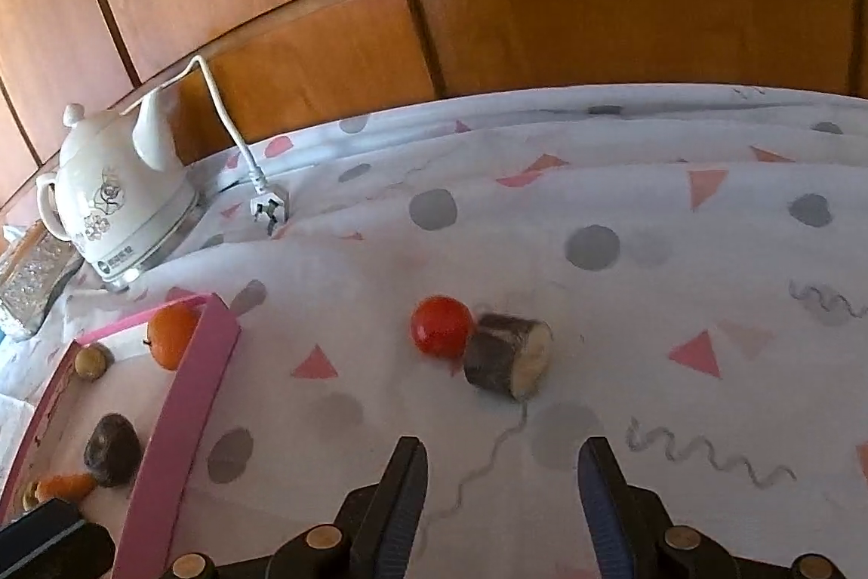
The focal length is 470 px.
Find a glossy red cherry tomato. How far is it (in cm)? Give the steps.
Position in the image: (442, 324)
Edge pixels: (430, 356), (450, 297)
Size in the image = √((450 − 430)² + (356 − 297)²) = 62 px
Real size ≈ 2.8 cm
Distance from the camera = focal length × real size / size in the image = 470 × 2.8 / 62 = 21.2 cm
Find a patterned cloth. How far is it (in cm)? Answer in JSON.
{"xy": [832, 324], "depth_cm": 18.3}
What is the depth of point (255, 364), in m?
0.229
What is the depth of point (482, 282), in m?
0.245
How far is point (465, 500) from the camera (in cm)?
16.3
